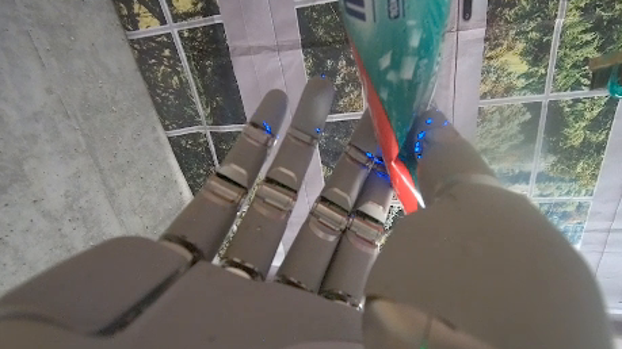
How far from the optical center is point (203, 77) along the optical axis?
69.8cm

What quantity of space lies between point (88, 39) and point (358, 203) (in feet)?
2.31

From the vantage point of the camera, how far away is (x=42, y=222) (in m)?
0.53

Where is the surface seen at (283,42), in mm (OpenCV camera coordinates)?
(-48, -232, 620)

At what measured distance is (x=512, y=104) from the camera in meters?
0.55

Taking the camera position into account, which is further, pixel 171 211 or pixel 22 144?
pixel 171 211

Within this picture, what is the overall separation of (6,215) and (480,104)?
79.4cm

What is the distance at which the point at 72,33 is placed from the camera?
60.4cm

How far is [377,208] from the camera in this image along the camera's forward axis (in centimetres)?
12.7

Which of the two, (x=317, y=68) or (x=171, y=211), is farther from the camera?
(x=171, y=211)

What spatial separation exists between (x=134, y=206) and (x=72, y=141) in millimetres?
169

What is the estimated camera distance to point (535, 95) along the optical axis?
53.3 centimetres

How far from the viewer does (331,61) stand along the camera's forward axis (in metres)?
0.61

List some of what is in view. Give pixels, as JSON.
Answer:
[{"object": "toothpaste", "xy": [397, 23]}]

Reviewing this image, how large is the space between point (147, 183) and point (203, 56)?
299 mm

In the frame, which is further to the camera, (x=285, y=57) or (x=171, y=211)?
(x=171, y=211)

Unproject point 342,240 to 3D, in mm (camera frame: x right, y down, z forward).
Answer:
(13, 25, 120)

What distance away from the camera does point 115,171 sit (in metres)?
0.67
